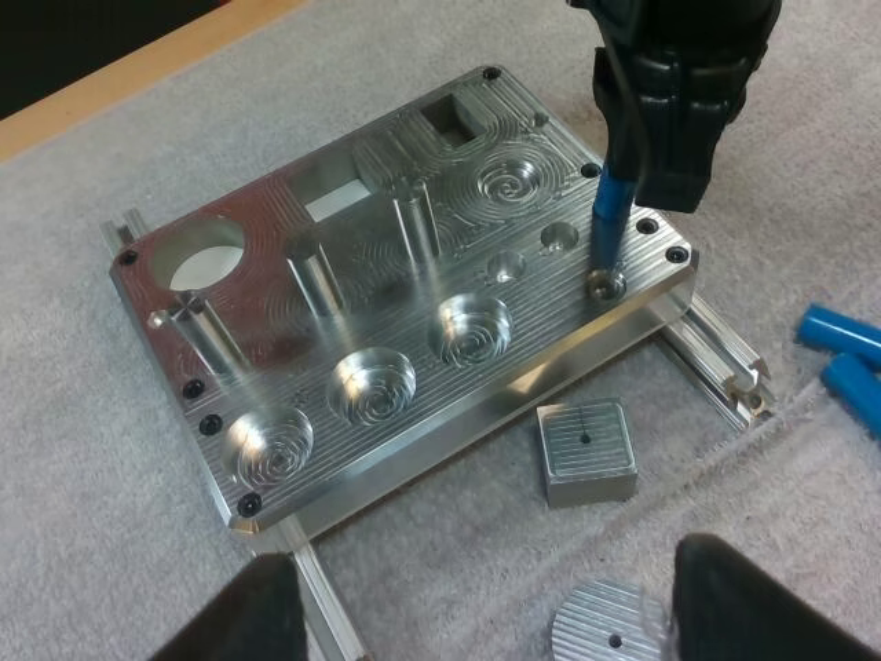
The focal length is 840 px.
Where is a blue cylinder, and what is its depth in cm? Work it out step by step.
Location: (823, 329)
Endpoints: (838, 351), (849, 319)
Span in the image = √((849 - 838)² + (351 - 319)²) = 34 px
Physical span ≈ 1.7 cm
Depth = focal length × physical span / span in the image = 840 × 1.7 / 34 = 42.0 cm
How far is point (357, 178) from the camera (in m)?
0.469
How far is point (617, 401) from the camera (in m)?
0.388
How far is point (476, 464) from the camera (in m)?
0.410
